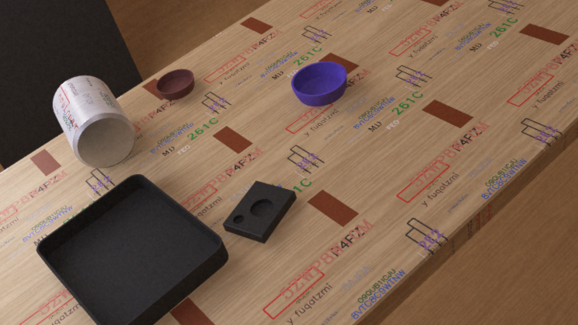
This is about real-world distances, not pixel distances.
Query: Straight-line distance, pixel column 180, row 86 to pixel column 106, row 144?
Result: 15.3 centimetres.
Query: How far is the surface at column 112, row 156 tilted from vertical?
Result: 0°.
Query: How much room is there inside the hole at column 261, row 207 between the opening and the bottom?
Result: 0.5 centimetres.
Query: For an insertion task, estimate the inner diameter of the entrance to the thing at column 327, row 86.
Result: 6.2 centimetres.
